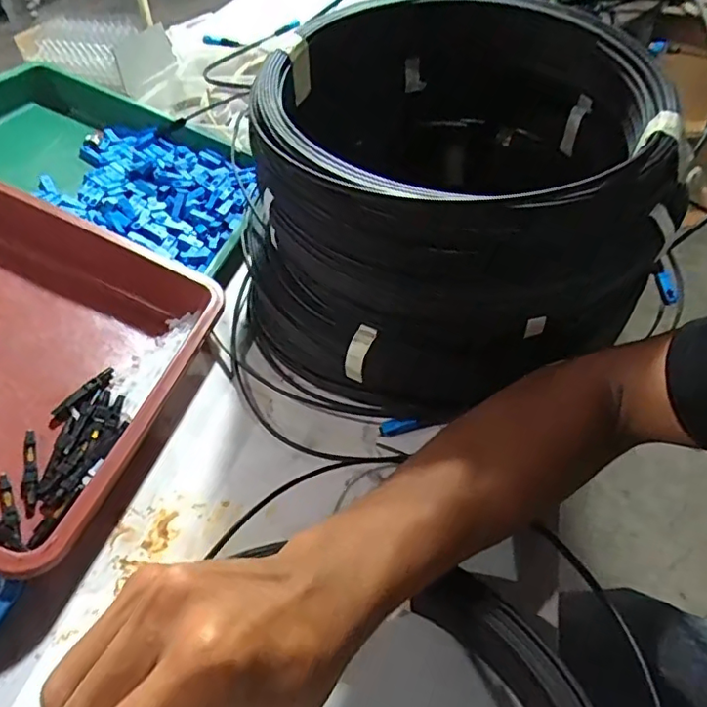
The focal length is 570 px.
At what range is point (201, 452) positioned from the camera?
16.28 inches

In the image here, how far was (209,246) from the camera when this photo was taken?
55.6 cm

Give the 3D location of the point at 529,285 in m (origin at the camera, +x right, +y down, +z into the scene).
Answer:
(0.097, -0.037, 0.319)

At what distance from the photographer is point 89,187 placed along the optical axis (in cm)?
57.1

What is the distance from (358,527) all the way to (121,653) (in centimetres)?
11.1

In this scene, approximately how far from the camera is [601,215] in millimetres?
309

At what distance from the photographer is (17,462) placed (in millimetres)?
391

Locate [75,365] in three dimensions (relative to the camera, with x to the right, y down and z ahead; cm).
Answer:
(-22.1, 1.0, 44.9)

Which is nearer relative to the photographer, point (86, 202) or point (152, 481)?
point (152, 481)

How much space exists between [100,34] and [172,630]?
2.460 feet

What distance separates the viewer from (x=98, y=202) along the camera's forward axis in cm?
56.0

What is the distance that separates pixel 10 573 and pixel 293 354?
9.17 inches

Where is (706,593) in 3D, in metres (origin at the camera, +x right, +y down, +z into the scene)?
(0.606, 0.412, 1.010)

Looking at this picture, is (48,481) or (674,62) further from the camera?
(674,62)

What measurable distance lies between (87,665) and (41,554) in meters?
0.162

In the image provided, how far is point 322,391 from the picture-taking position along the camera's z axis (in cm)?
44.4

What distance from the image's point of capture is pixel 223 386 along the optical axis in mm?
461

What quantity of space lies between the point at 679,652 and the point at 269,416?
1.119 ft

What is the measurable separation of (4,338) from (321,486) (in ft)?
0.912

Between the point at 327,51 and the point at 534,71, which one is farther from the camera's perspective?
the point at 327,51

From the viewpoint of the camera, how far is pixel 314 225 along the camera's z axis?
32.7cm

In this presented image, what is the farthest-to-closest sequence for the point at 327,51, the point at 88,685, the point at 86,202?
the point at 86,202, the point at 327,51, the point at 88,685

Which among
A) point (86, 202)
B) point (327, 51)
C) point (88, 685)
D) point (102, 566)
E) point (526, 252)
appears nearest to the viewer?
point (88, 685)
